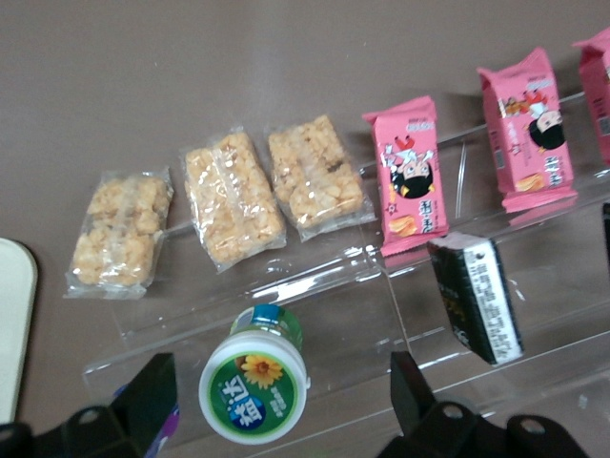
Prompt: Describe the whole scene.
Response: A clear plastic stepped rack sits on a grey-brown surface, holding clear-wrapped pale crispy snack squares and pink snack packets with a cartoon face. Lower down are a white tub with a green label and yellow flower, and a small dark box with a white barcode panel. Black gripper fingers show at the bottom edge, and part of a pale rounded object is at the left.

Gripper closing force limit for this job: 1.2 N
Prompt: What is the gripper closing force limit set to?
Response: The gripper closing force limit is 1.2 N.

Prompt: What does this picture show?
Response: It shows wrapped snacks, a white and green tub and a small dark box on a clear stepped rack, seen from just behind a black gripper.

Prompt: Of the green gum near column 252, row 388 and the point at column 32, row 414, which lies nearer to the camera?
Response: The green gum near column 252, row 388 is the nearer one.

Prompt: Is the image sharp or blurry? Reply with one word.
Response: Blurry

